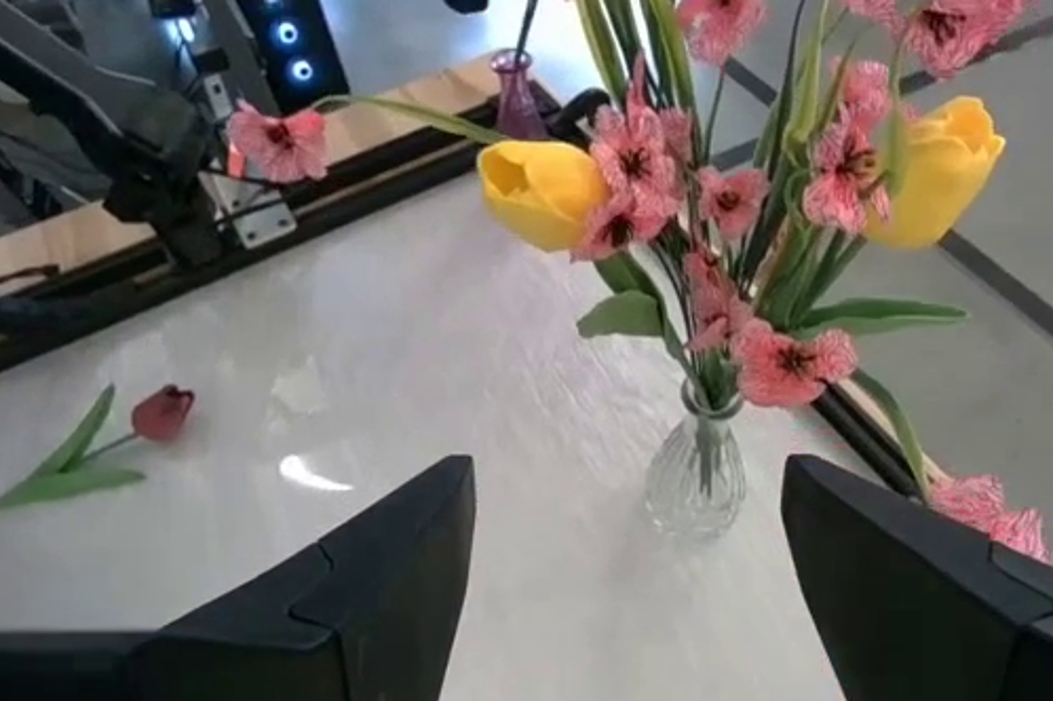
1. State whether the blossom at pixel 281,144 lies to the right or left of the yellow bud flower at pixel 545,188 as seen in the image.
Left.
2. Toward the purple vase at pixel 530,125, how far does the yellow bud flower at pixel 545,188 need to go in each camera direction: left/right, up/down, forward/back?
Left by 3.6 cm; up by 17.3 cm; forward by 42.8 cm.
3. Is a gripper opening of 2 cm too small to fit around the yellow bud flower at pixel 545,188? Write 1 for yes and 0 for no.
1
